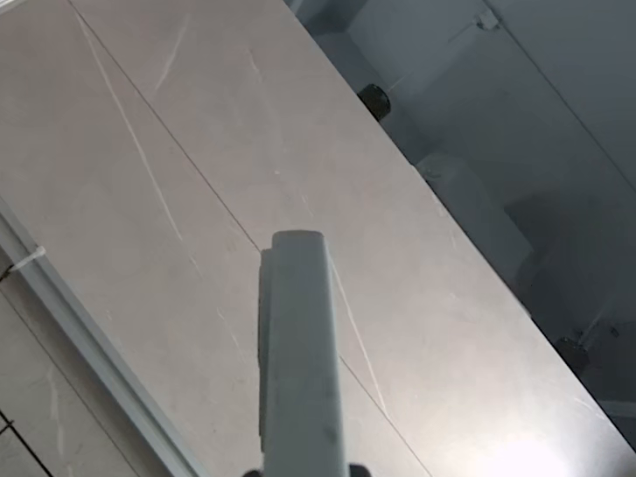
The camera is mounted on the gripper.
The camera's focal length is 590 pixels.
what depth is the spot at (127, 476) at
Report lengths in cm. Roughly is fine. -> 65 cm.
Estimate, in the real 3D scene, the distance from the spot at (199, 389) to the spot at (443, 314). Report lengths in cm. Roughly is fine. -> 34 cm.
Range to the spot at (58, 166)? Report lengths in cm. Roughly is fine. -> 69 cm.
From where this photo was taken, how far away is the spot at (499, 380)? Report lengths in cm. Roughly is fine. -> 82 cm.
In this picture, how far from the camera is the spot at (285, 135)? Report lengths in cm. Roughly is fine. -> 79 cm.
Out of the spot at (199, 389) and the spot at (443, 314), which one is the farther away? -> The spot at (443, 314).
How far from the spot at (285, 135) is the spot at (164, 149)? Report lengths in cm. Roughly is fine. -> 16 cm.
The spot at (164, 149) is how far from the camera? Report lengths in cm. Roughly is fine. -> 73 cm.
